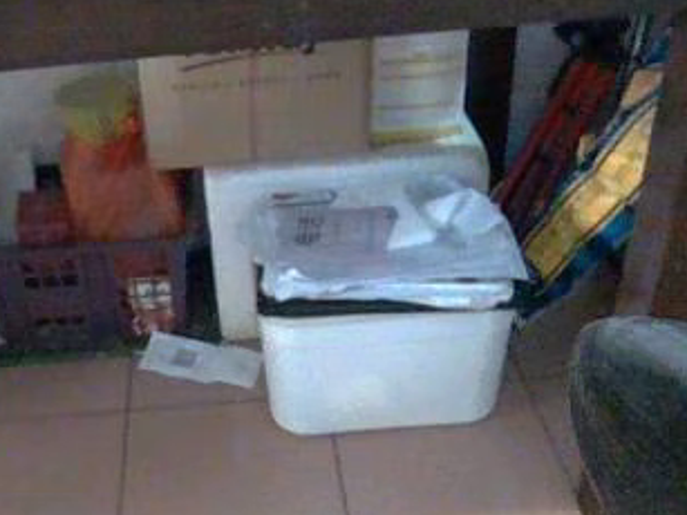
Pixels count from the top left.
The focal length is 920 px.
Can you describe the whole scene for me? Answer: Various items are stored on a tiled floor beneath a dark wooden edge, including a white container topped with papers and plastic packaging, a cardboard box and a dark plastic crate holding something orange. Colorful bags or fabric lean on the right, and a scrap of paper lies on the floor. Part of a dark, rounded object shows in the lower right corner.
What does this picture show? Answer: It shows a cluttered storage area on a tiled floor, with a white container covered in papers and plastic in front of a cardboard box, a crate and other items.
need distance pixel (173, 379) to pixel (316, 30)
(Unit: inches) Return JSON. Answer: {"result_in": 28.3}
